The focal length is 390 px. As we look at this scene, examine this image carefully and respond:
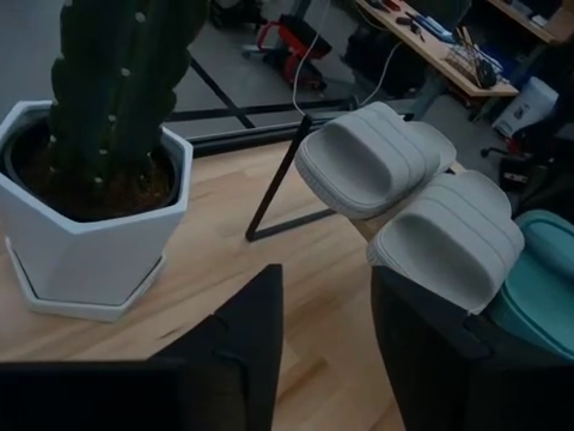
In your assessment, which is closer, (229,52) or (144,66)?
(144,66)

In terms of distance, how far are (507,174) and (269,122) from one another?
1.99m

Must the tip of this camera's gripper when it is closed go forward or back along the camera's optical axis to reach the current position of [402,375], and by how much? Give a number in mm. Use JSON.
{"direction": "back", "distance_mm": 26}

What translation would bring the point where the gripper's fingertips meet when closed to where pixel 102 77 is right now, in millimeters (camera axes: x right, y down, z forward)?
(-110, -93, 97)

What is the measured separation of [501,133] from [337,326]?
4.44m

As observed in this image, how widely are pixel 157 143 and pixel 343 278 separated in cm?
33.6

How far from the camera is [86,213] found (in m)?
0.27

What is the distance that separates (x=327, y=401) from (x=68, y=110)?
0.35 metres

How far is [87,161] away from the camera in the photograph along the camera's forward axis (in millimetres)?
253

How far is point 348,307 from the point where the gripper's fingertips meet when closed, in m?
0.40

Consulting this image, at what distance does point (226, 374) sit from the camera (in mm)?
53

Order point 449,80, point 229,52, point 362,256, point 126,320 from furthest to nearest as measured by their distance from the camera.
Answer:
point 229,52 → point 449,80 → point 362,256 → point 126,320

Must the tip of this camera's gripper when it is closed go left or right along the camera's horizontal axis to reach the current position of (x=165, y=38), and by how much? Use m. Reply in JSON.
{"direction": "left", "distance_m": 0.075}

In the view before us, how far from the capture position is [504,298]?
12.42 inches

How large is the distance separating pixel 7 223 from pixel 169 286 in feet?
0.54

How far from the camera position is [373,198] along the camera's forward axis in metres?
0.34

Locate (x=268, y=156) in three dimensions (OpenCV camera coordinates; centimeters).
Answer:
(-3.1, -9.8, 64.4)

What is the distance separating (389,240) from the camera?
31.5 centimetres

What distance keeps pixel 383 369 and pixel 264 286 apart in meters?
0.42

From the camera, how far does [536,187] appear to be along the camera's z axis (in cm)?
57.5

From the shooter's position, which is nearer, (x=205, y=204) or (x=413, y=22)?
(x=205, y=204)

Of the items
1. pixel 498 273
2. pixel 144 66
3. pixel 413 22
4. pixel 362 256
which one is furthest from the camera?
pixel 413 22

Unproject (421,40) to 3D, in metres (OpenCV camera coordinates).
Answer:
(0.763, -0.994, 2.181)

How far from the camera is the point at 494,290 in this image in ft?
0.99

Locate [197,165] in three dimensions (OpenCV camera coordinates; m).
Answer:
(-0.126, -0.070, 0.552)

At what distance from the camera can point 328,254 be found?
54.7 centimetres

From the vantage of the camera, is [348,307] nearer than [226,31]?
Yes
